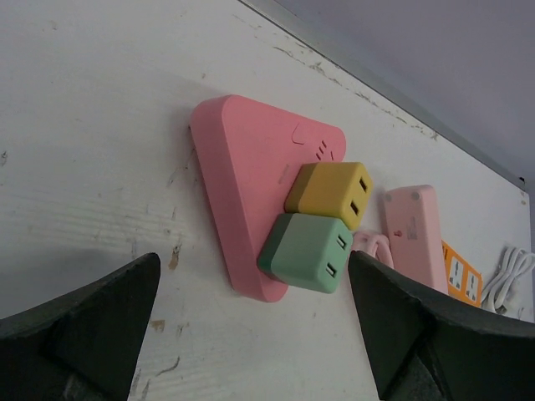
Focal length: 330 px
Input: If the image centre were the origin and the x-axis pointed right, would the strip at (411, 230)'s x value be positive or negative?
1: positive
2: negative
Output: 1
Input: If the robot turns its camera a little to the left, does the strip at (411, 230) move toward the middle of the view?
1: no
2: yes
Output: 1
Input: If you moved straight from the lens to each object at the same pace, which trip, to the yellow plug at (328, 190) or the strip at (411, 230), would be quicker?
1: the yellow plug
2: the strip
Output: 1
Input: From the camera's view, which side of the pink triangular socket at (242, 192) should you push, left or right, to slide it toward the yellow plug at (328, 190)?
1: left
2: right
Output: 1
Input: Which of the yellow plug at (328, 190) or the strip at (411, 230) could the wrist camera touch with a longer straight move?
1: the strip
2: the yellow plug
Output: 1
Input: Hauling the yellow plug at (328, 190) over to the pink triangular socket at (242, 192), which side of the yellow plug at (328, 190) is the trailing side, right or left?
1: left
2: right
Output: 2
